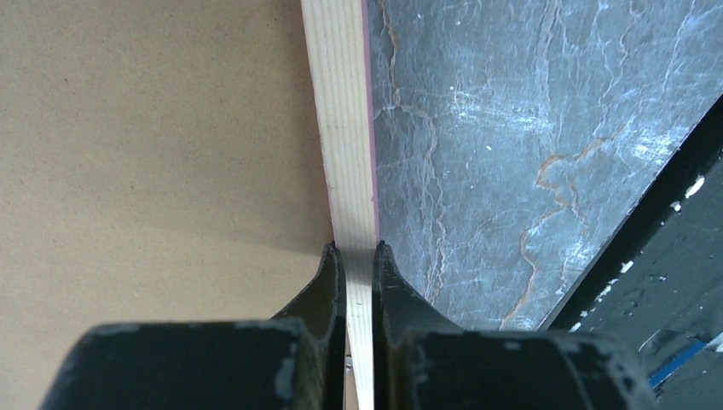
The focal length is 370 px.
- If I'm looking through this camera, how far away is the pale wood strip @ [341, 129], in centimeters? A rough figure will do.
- That's 11 cm.
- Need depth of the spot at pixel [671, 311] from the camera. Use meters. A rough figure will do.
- Estimated at 0.17 m.
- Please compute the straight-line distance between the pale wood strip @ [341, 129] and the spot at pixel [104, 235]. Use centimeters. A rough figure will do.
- approx 12 cm
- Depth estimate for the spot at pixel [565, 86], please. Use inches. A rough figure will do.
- The depth is 5 in.
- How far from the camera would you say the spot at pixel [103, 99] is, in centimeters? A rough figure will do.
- Somewhere near 12 cm.
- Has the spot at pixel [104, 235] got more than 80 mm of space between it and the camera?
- yes
